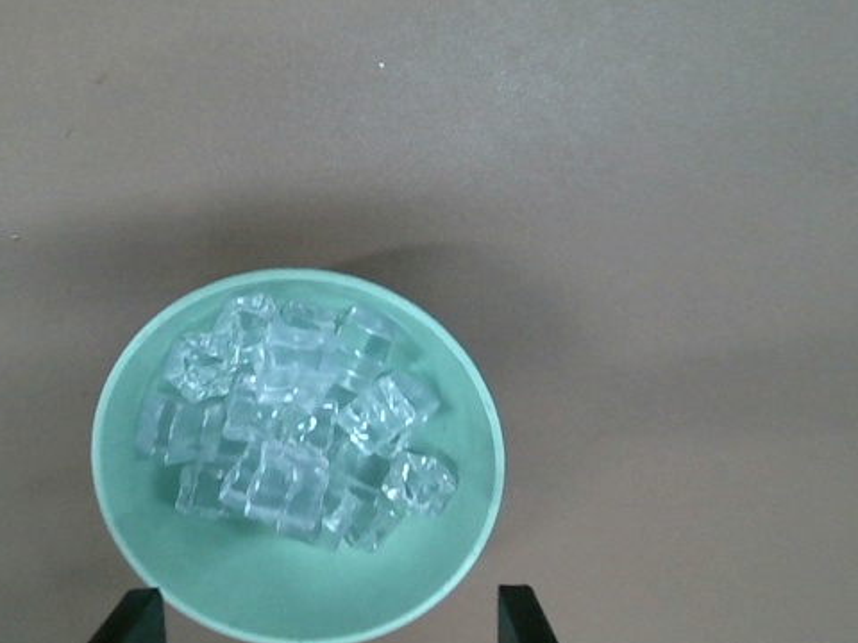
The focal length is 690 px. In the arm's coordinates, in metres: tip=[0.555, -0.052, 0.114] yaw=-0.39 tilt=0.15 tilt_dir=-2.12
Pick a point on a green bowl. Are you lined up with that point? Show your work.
Green bowl: pixel (258, 586)
Where the gripper would land: (349, 457)
Gap right in the picture ≈ -0.035 m
Gap up in the picture ≈ -0.050 m
Picture right, in the arm's axes = (cos(yaw), sin(yaw)) = (cos(-0.39), sin(-0.39)) = (0.925, -0.380)
Picture up, in the arm's axes = (-sin(yaw), cos(yaw)) = (0.380, 0.925)
Move = gap right × picture right + gap up × picture up = -0.035 × (0.925, -0.380) + (-0.050) × (0.380, 0.925) = (-0.051, -0.033) m
Target = tip + move = (0.555, -0.052) + (-0.051, -0.033) = (0.504, -0.085) m
Length of the move = √((-0.051)² + (-0.033)²) = 0.061 m
Lined up (within 0.02 m)? 0.061 ≥ 0.02, so no
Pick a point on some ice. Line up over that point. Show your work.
Ice: pixel (420, 484)
Where the gripper would land: (349, 457)
Gap right in the picture ≈ 0.026 m
Gap up in the picture ≈ -0.012 m
Picture right, in the arm's axes = (cos(yaw), sin(yaw)) = (cos(-0.39), sin(-0.39)) = (0.925, -0.380)
Picture up, in the arm's axes = (-sin(yaw), cos(yaw)) = (0.380, 0.925)
Move = gap right × picture right + gap up × picture up = 0.026 × (0.925, -0.380) + (-0.012) × (0.380, 0.925) = (0.019, -0.021) m
Target = tip + move = (0.555, -0.052) + (0.019, -0.021) = (0.574, -0.073) m
Length of the move = √(0.019² + (-0.021)²) = 0.028 m
Lined up already (within 0.02 m)? 0.028 ≥ 0.02, so no
